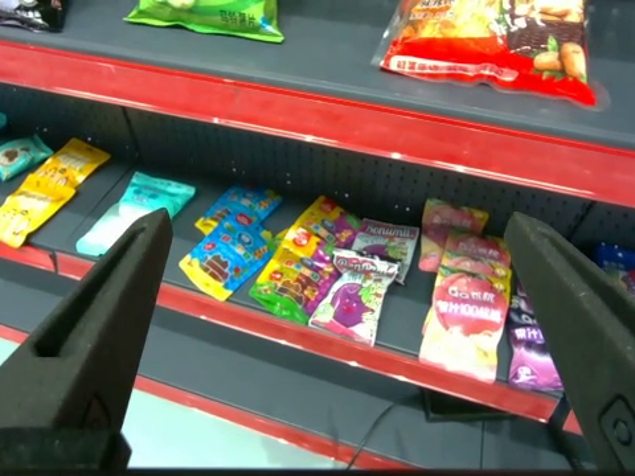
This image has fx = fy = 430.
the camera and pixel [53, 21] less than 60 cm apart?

yes

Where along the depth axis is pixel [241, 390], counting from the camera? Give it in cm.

97 cm

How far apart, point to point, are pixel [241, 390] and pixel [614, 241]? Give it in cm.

79 cm

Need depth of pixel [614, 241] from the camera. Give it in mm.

730 mm

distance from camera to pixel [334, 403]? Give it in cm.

96 cm

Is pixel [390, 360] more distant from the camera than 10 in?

yes

